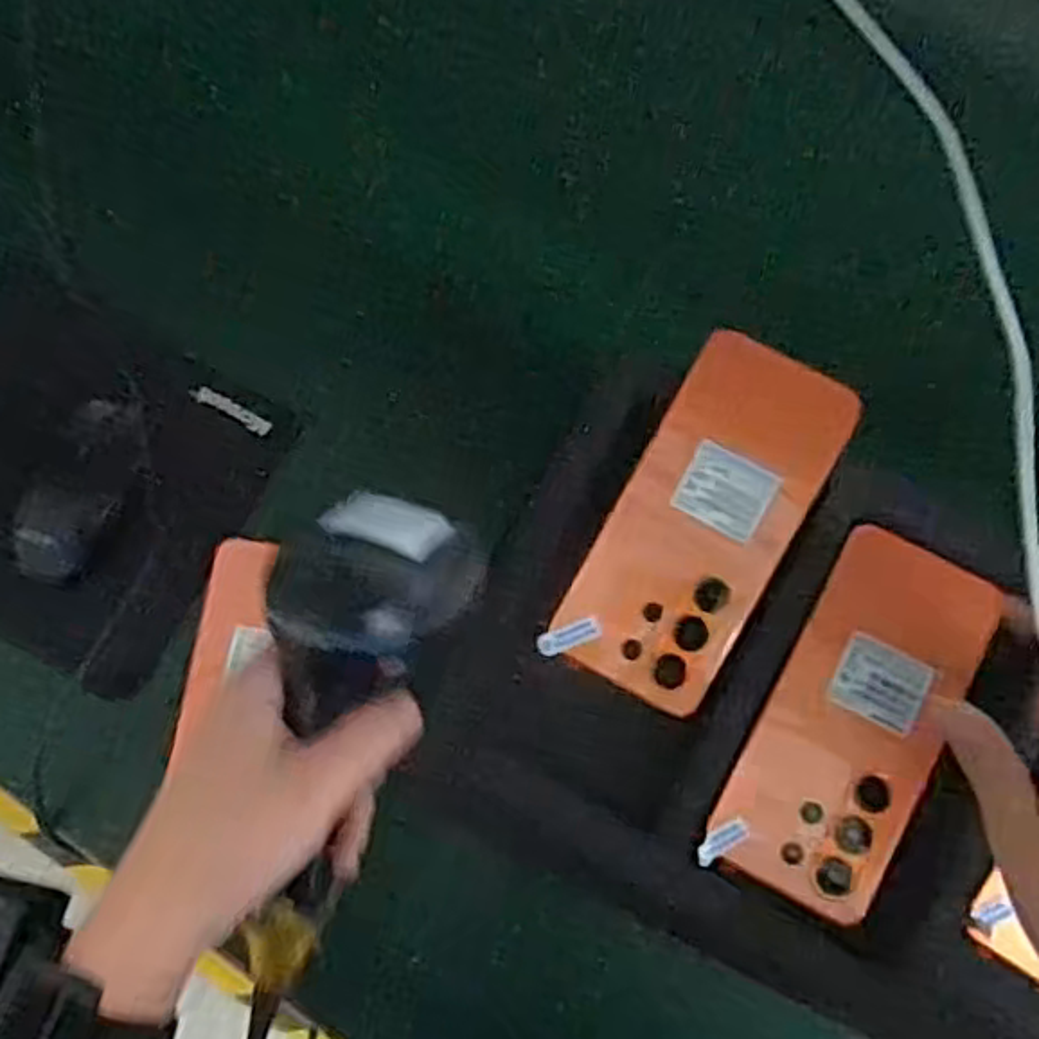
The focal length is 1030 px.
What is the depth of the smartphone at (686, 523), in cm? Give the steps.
Edge pixels: (795, 360), (612, 682)
Physical size across the view ≈ 17.3 cm
Size in the image = sqrt((795 - 612)^2 + (682 - 360)^2) = 370 px
Depth = focal length * physical size / size in the image = 1030 * 17.3 / 370 = 48.2 cm
